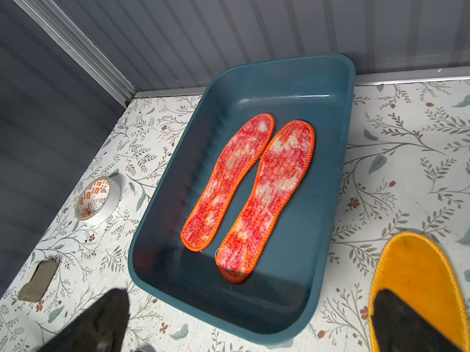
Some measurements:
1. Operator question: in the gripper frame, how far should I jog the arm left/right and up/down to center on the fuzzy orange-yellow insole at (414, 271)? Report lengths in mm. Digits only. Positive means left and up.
[-163, -119]
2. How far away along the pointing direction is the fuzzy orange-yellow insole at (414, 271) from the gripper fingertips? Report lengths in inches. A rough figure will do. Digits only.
5
